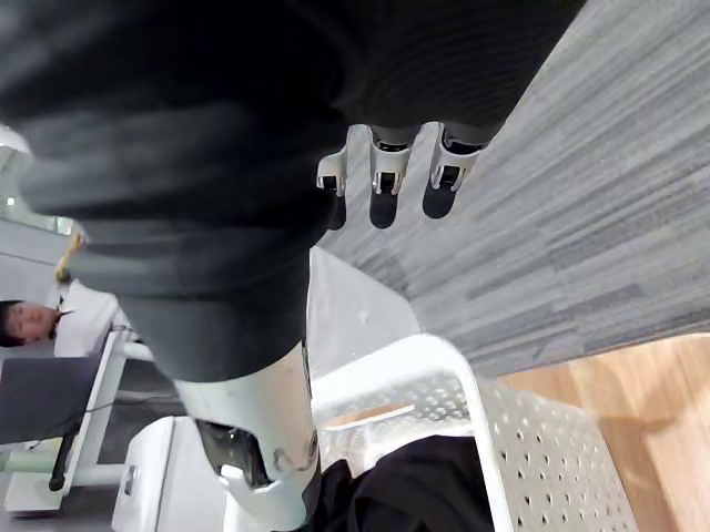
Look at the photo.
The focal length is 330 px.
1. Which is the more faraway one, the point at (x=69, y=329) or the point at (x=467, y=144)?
the point at (x=69, y=329)
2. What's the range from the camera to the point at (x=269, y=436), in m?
0.070 m
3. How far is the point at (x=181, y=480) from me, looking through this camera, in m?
0.455 m
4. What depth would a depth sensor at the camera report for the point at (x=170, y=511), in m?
0.432 m
